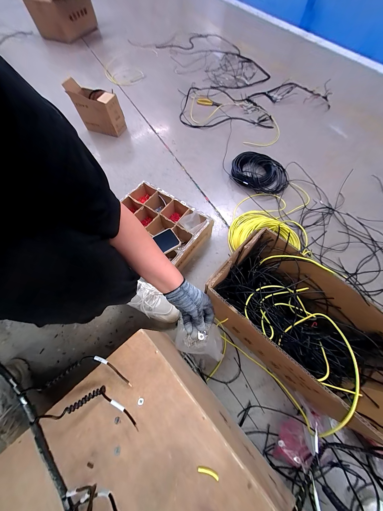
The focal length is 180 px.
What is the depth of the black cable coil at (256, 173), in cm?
82.7
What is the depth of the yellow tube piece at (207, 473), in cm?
22.4
